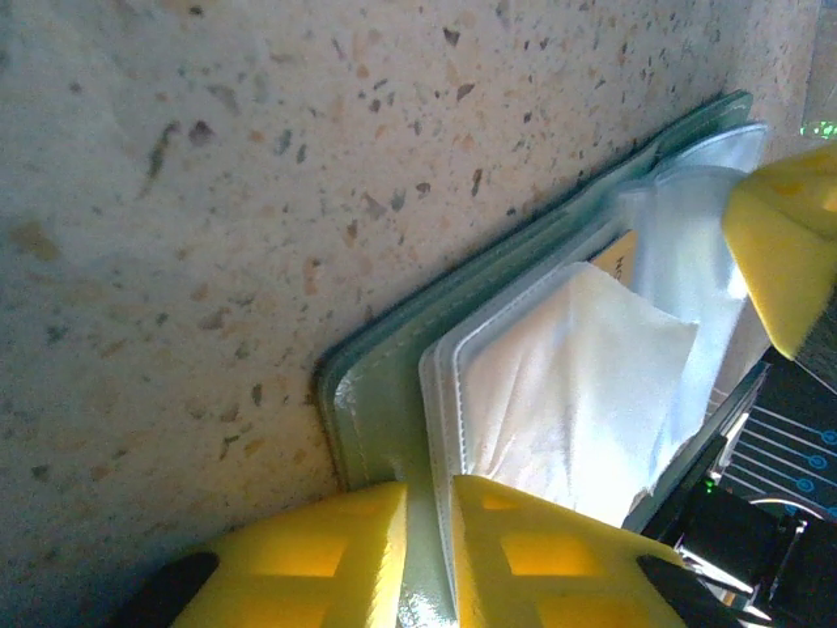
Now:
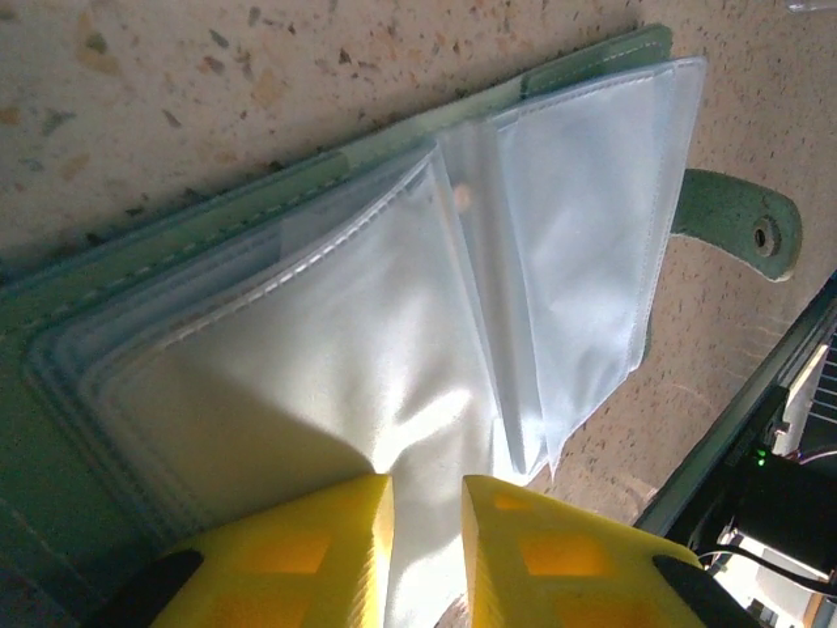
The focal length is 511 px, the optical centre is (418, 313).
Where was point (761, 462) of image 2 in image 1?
[709, 490]
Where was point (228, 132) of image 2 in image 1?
[632, 114]
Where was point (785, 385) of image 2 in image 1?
[723, 435]
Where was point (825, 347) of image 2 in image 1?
[746, 414]
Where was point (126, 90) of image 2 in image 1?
[620, 76]
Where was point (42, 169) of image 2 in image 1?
[587, 106]
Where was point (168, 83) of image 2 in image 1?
[630, 77]
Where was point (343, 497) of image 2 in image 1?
on the gripper
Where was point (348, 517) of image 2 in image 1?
on the gripper
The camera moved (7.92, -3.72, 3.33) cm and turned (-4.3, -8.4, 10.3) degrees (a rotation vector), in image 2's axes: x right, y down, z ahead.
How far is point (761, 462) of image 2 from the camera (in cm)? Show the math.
Match in image 1: (709, 490)
Lens distortion: small
With the camera's turn undone = (709, 490) rotated by (4.3, 8.4, -10.3) degrees = (837, 399)
Parallax in x = 837 - 761 = 76 px
Pixels from centre = 837 - 418 = 419 px
Depth = (focal length * move right - pixels from centre * move ahead) / parallax = (511 * 7.92 - 419 * 3.33) / 76 = (4047.12 - 1395.27) / 76 = 2651.85 / 76 = 34.9 cm
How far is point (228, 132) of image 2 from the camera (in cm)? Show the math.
Match in image 1: (632, 114)
Lens distortion: small
With the camera's turn undone = (632, 114) rotated by (4.3, 8.4, -10.3) degrees = (688, 5)
Parallax in x = 688 - 228 = 460 px
Pixels from centre = 688 - 418 = 270 px
Depth = (focal length * move right - pixels from centre * move ahead) / parallax = (511 * 7.92 - 270 * 3.33) / 460 = (4047.12 - 899.1) / 460 = 3148.02 / 460 = 6.8 cm
